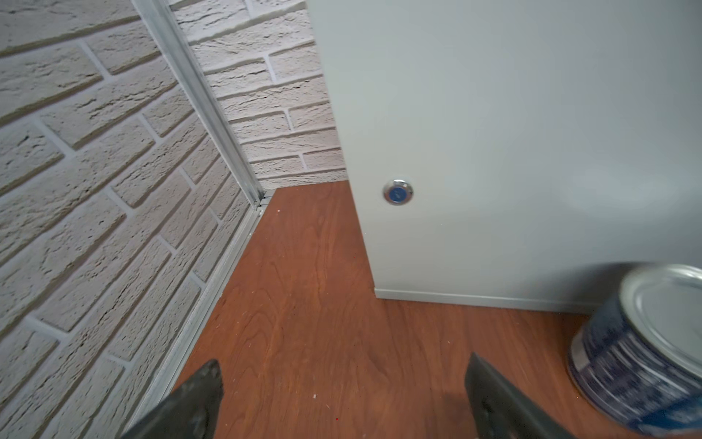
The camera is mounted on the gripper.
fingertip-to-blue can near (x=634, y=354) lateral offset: 20 centimeters right
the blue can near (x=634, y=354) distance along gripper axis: 5 centimeters
